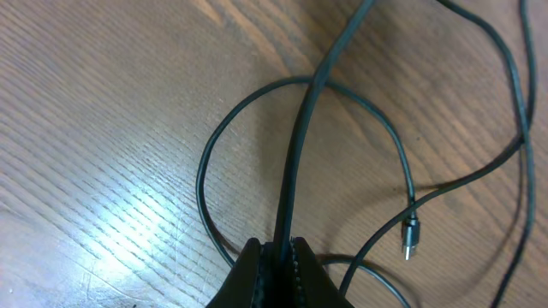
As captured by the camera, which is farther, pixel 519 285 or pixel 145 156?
pixel 519 285

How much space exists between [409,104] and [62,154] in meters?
0.25

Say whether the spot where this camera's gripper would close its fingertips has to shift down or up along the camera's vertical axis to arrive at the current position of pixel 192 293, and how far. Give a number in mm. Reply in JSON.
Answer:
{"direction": "down", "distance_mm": 67}

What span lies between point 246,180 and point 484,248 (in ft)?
0.70

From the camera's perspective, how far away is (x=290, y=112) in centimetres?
20.3

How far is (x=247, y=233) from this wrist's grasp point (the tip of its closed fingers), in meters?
0.11

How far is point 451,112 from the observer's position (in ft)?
0.74

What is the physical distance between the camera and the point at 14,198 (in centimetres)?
17.8

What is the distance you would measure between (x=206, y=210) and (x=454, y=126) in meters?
0.21

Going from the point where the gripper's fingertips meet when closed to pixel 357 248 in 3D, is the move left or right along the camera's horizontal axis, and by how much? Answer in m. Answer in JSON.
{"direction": "right", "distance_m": 0.065}

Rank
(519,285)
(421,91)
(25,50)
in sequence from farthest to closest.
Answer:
(519,285) > (421,91) > (25,50)

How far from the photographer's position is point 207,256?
200mm

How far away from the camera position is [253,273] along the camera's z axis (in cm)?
6.9

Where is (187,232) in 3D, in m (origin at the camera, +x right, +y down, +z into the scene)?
(-0.062, 0.055, 0.197)

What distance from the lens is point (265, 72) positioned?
0.649 ft

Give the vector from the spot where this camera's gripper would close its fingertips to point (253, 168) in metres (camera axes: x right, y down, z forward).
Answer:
(-0.016, -0.023, 0.106)

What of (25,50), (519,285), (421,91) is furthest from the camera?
(519,285)

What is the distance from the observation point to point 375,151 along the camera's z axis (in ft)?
0.71

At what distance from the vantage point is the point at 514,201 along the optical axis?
24.0 centimetres

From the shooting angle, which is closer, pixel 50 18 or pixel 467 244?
pixel 50 18

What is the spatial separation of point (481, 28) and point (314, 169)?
0.591 feet

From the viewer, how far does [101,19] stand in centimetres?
17.8

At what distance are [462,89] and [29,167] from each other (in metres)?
0.32

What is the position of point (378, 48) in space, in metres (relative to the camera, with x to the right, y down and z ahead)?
(0.078, -0.081, 0.211)

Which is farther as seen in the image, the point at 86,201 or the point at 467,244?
the point at 467,244

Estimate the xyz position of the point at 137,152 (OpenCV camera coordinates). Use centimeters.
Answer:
(-9.4, -0.1, 18.7)

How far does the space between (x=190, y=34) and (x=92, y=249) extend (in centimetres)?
16.1
